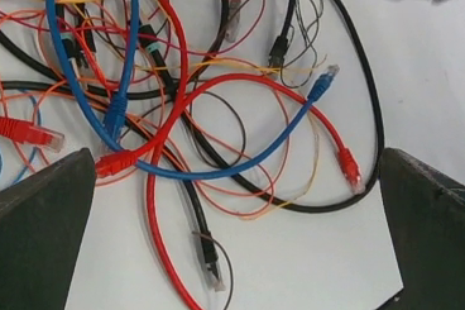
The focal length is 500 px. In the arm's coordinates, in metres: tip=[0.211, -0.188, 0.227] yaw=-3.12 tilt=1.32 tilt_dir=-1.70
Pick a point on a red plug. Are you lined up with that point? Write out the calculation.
Red plug: pixel (13, 129)
Spot straight below the gripper: (67, 242)
Error right in the picture ~ -0.047 m
Error up in the picture ~ 0.062 m
Picture right, in the arm's axes = (cos(yaw), sin(yaw)) = (cos(-3.12), sin(-3.12)) = (-1.000, -0.022)
Picture up, in the arm's axes = (-sin(yaw), cos(yaw)) = (0.022, -1.000)
Move = error right * picture right + error up * picture up = -0.047 * (-1.000, -0.022) + 0.062 * (0.022, -1.000) = (0.048, -0.061) m
Goal = tip + move = (0.211, -0.188) + (0.048, -0.061) = (0.259, -0.249) m
Length of the move = sqrt(0.048**2 + (-0.061)**2) = 0.078 m
Lined up (within 0.02 m)? 0.078 >= 0.02, so no
